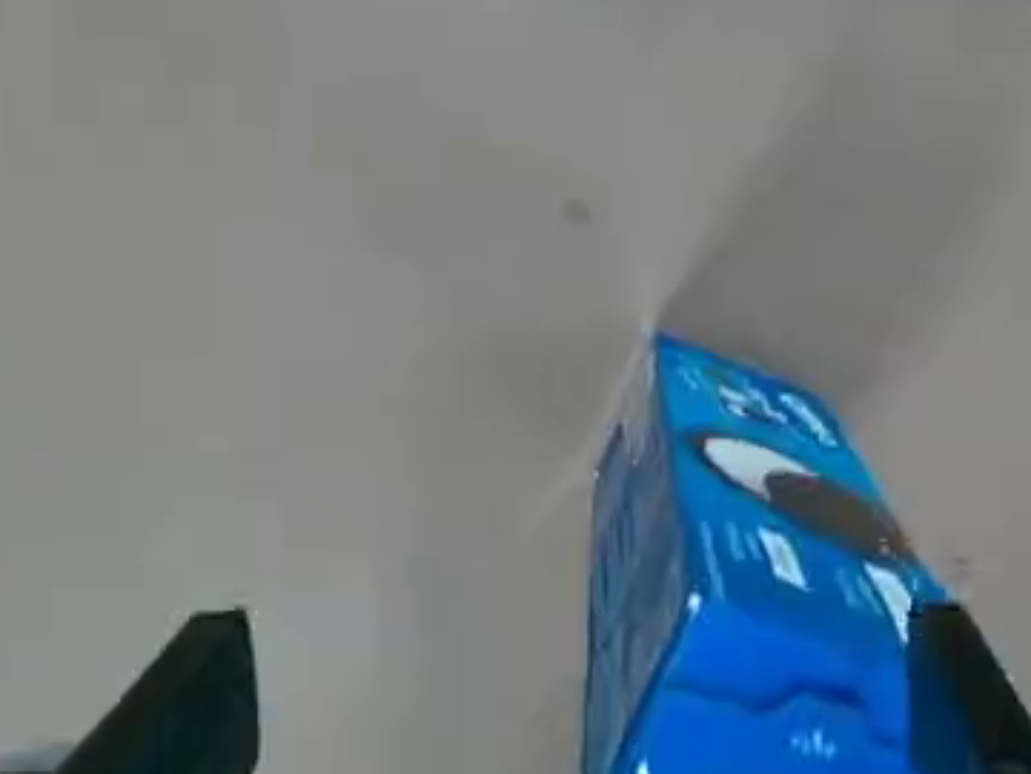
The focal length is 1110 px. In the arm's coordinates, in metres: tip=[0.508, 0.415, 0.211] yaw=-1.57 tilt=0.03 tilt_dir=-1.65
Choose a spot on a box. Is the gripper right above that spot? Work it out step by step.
Box: pixel (757, 580)
Going straight down, the gripper lands at: (606, 321)
Gap right in the image: about 0.029 m
Gap up in the image: about -0.015 m
Image right, in the arm's axes = (cos(yaw), sin(yaw)) = (cos(-1.57), sin(-1.57)) = (0.001, -1.000)
Image up, in the arm's axes = (-sin(yaw), cos(yaw)) = (1.000, 0.001)
Move = gap right * image right + gap up * image up = 0.029 * (0.001, -1.000) + (-0.015) * (1.000, 0.001) = (-0.015, -0.029) m
Goal = tip + move = (0.508, 0.415) + (-0.015, -0.029) = (0.493, 0.386) m
Length of the move = sqrt((-0.015)^2 + (-0.029)^2) = 0.033 m
Lined up (within 0.02 m)? 0.033 >= 0.02, so no
